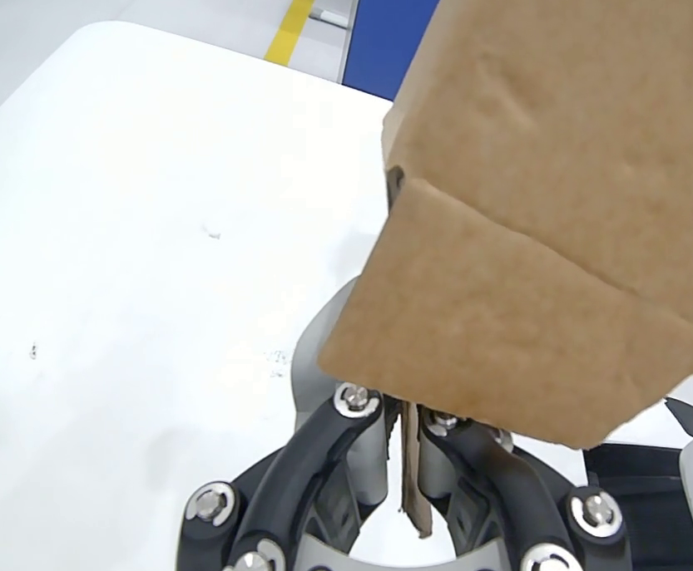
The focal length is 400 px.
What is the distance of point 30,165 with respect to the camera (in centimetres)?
38.2

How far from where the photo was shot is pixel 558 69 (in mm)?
51

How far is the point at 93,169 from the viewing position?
39.4 centimetres

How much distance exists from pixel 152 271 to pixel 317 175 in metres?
0.198

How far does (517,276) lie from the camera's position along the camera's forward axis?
0.209ft

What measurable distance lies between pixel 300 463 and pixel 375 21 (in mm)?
1177

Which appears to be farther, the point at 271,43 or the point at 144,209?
the point at 271,43

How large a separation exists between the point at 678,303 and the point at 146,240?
38.1 cm

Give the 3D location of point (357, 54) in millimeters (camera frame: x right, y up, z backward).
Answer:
(29, 620, -1093)

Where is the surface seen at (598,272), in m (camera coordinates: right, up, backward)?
(0.042, 0.002, -0.061)

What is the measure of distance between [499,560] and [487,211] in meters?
0.056

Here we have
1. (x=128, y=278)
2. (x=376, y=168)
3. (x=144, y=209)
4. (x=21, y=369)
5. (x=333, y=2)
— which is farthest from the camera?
(x=333, y=2)

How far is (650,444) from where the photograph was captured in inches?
27.96

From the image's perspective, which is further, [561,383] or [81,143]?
[81,143]

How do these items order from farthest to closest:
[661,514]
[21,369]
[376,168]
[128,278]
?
[661,514] → [376,168] → [128,278] → [21,369]

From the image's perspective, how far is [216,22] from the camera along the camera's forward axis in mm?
1878

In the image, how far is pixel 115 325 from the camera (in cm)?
31.7

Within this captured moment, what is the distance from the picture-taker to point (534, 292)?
0.065m

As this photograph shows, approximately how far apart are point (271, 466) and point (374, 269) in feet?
0.149

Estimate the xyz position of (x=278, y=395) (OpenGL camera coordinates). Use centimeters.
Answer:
(-5.2, -8.5, -31.1)

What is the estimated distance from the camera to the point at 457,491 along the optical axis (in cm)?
8.2

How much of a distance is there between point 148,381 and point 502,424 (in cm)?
28.4

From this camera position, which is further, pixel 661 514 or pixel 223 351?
pixel 661 514
